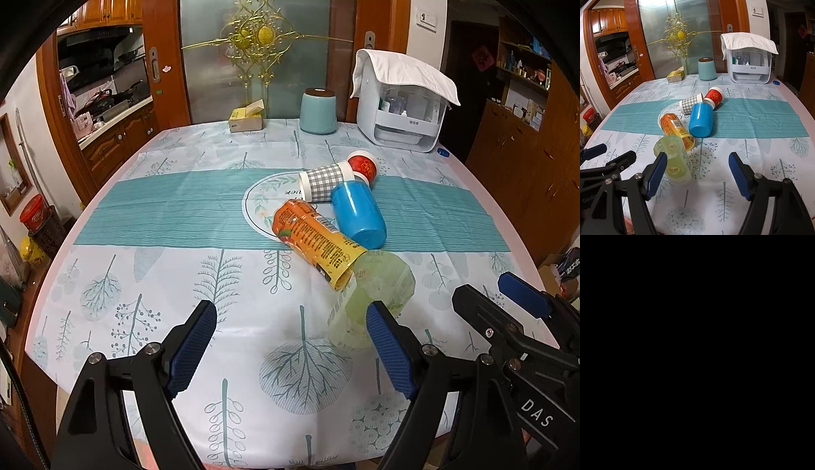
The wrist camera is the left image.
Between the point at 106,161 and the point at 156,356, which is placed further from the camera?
the point at 106,161

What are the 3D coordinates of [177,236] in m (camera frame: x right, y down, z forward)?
(-0.181, -0.015, 0.333)

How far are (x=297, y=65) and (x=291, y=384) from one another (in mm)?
865

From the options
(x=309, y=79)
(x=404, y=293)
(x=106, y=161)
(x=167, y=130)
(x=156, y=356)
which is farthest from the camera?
(x=106, y=161)

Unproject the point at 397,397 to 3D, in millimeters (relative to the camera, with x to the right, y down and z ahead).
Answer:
(120, 170, 184)

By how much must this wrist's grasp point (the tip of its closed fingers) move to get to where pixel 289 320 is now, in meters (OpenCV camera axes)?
(0.001, 0.052, 0.120)

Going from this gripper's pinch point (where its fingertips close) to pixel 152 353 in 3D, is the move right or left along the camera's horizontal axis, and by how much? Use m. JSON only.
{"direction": "left", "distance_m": 0.053}

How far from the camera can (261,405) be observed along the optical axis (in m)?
0.185

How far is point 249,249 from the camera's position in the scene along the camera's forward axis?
31.8cm

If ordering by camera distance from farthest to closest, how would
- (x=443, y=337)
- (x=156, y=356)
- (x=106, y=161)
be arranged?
(x=106, y=161)
(x=443, y=337)
(x=156, y=356)

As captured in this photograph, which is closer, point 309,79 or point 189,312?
point 189,312

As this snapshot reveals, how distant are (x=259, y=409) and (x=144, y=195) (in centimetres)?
46.4

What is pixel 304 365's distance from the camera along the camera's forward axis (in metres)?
0.215

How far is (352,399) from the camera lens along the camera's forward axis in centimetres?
18.8

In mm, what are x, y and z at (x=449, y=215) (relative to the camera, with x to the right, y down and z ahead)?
(345, -65, 385)

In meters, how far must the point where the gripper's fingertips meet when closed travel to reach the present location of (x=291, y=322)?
0.130

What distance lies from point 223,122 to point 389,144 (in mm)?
568

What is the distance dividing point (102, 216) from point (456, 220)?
774mm

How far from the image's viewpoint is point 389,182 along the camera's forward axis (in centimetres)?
44.6

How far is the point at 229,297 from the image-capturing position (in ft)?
0.878

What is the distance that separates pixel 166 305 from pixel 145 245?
0.132 metres

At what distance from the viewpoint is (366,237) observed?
289mm

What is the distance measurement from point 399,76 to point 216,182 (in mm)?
525

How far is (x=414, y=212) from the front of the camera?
0.385 meters

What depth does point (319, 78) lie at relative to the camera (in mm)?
630

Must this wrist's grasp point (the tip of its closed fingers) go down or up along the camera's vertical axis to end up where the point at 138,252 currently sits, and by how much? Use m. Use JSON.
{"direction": "up", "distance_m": 0.023}

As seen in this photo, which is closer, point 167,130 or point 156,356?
point 156,356
